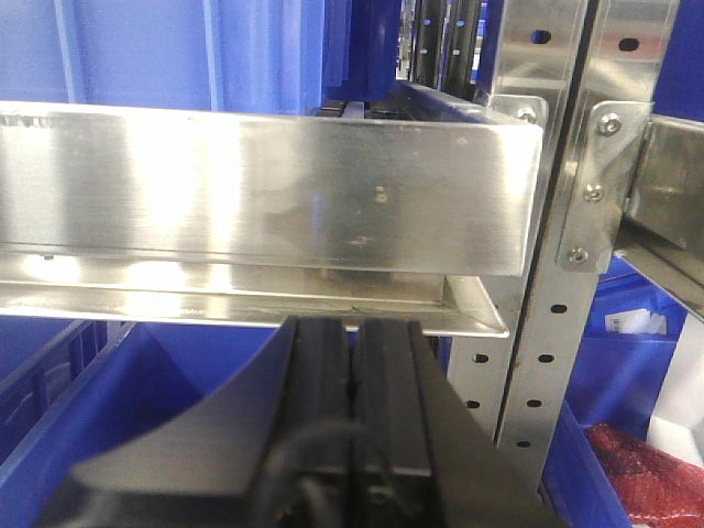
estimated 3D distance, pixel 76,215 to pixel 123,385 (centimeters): 64.4
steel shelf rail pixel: 264,188
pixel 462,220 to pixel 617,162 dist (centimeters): 17.7
